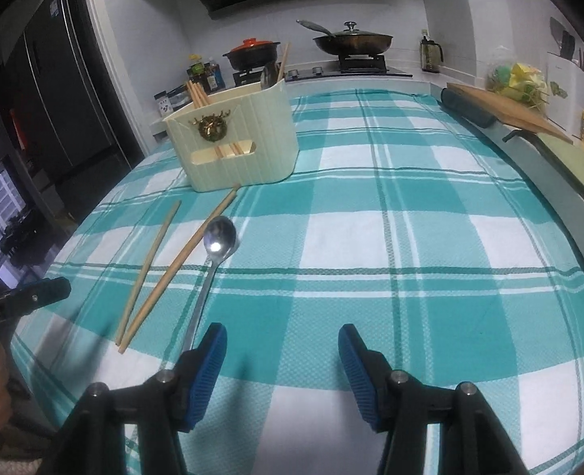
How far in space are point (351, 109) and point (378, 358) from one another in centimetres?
59.9

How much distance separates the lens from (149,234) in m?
0.302

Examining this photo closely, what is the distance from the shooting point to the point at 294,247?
0.232 meters

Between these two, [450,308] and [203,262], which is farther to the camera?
[203,262]

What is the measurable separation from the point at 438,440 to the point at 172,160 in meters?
0.637

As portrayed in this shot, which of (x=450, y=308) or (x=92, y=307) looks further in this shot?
(x=92, y=307)

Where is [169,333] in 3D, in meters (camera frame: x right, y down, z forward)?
(-0.104, 0.080, 0.180)

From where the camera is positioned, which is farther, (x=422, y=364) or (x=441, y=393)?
(x=422, y=364)

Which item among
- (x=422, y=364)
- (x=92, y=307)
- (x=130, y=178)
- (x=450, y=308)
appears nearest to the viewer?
(x=422, y=364)

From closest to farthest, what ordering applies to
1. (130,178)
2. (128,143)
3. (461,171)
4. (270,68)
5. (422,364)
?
(422,364)
(461,171)
(270,68)
(130,178)
(128,143)

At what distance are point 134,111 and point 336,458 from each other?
1.083 m

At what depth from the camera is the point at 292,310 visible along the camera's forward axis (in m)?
0.182

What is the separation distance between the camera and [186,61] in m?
0.988

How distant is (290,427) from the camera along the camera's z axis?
11.6 centimetres

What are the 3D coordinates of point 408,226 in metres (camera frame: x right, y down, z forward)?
(0.114, -0.013, 0.223)

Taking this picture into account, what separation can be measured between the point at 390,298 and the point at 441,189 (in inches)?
6.82

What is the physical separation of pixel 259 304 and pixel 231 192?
176 mm

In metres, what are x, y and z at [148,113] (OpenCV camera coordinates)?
(-0.573, -0.524, 0.798)

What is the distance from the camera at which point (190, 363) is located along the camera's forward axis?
80 mm

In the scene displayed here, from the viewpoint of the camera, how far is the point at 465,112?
1.313ft

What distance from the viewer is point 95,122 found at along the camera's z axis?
0.738m

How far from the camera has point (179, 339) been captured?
0.175 meters

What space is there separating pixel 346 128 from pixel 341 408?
46.0cm
